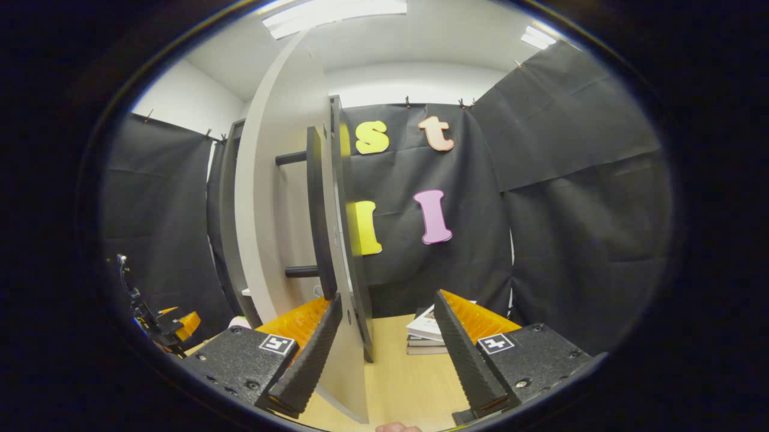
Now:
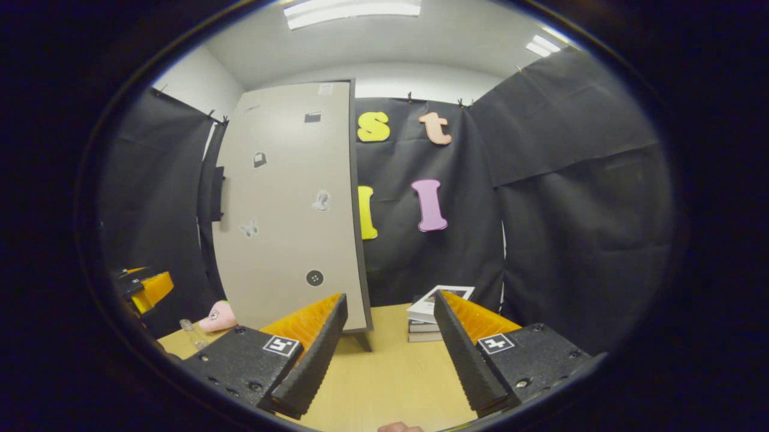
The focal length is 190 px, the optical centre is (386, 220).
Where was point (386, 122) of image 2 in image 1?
[384, 131]
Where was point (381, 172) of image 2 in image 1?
[383, 185]
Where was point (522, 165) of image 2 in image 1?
[529, 170]
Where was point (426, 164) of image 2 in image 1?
[429, 172]
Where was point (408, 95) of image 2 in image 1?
[406, 99]
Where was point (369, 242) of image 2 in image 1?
[373, 256]
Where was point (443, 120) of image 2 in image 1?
[443, 124]
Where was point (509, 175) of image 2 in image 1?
[515, 180]
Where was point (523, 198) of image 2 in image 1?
[530, 205]
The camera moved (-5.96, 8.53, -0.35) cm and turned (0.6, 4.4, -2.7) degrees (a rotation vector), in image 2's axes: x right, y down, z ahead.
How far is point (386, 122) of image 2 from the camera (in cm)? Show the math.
In image 1: (384, 131)
Lens distortion: too large to triangulate
Estimated depth ≈ 101.8 cm
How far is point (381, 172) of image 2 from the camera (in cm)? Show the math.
In image 1: (383, 185)
Lens distortion: too large to triangulate
Estimated depth ≈ 99.8 cm
